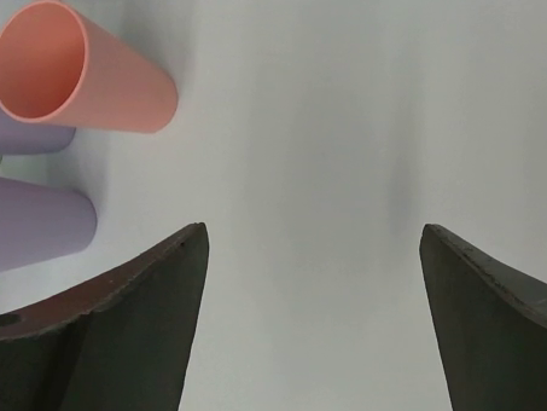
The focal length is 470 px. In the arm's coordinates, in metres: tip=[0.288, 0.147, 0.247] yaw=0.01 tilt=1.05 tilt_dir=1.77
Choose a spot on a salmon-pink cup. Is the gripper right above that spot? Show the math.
Salmon-pink cup: pixel (60, 70)
Going straight down, the gripper lands at: (409, 239)
Offset right in the picture ≈ -0.260 m
Offset up in the picture ≈ 0.136 m
Picture right, in the arm's axes = (cos(yaw), sin(yaw)) = (cos(0.01), sin(0.01)) = (1.000, 0.010)
Picture up, in the arm's axes = (-sin(yaw), cos(yaw)) = (-0.010, 1.000)
Move = offset right × picture right + offset up × picture up = -0.260 × (1.000, 0.010) + 0.136 × (-0.010, 1.000) = (-0.261, 0.133) m
Goal = tip + move = (0.288, 0.147) + (-0.261, 0.133) = (0.027, 0.280) m
Length of the move = √((-0.261)² + 0.133²) = 0.293 m
Lined up (within 0.02 m)? 0.293 ≥ 0.02, so no
